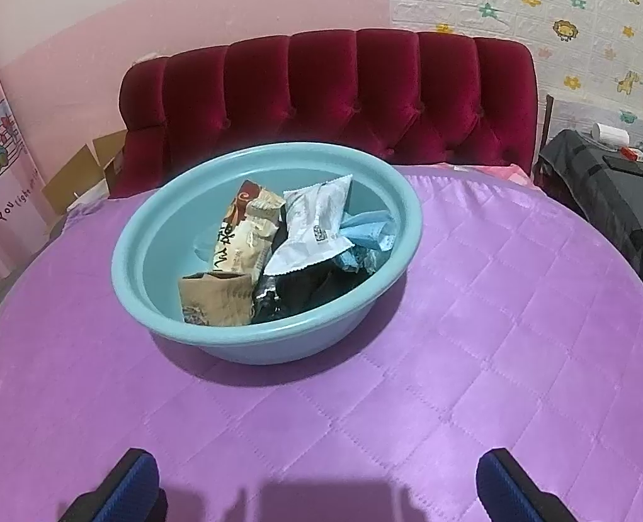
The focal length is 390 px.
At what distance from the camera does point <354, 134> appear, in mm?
1057

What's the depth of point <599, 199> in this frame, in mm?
895

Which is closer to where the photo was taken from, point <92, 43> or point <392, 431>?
point <392, 431>

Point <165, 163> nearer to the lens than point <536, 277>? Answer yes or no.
No.

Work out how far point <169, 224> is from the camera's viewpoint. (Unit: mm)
378

